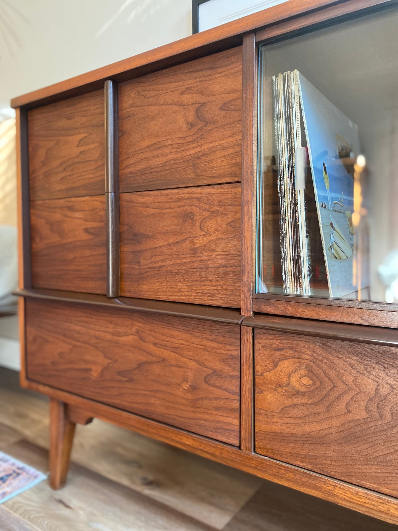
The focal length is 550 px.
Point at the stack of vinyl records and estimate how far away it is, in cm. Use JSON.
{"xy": [317, 191], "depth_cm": 75.6}
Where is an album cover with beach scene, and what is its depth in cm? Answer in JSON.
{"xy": [333, 185], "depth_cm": 81.1}
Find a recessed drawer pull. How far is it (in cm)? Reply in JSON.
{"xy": [111, 190], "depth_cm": 87.8}
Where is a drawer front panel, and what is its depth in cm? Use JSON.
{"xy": [140, 364], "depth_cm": 86.0}
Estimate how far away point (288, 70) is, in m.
0.746
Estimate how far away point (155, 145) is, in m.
0.843
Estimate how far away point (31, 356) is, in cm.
103.0
